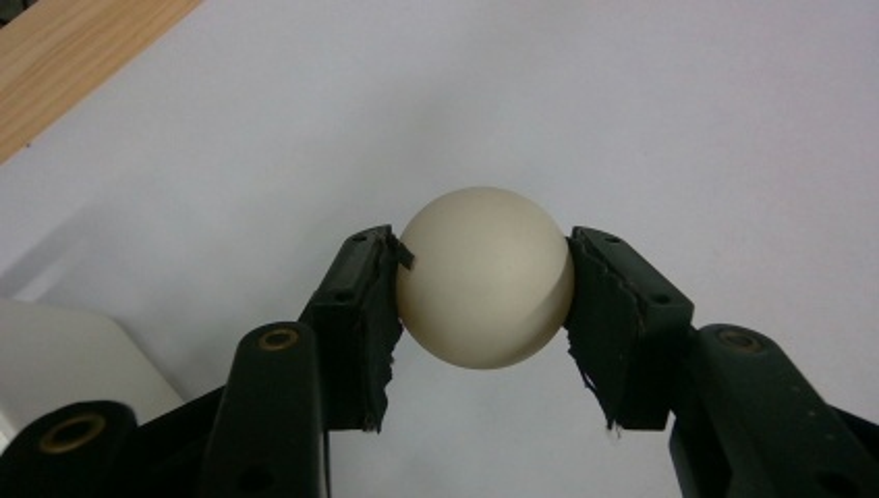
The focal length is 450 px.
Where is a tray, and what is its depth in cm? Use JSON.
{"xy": [63, 364], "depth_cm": 15.5}
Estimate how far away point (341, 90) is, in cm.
24.4
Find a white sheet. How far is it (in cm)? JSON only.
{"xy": [641, 115], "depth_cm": 23.8}
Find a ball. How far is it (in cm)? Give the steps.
Location: (484, 277)
Opposite edges: (397, 278), (573, 278)
Span in the image = 573 − 397 = 176 px
True span ≈ 3.8 cm
Distance = focal length × true span / span in the image = 450 × 3.8 / 176 = 9.7 cm
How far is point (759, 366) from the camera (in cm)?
6.3
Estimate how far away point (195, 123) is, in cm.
24.1
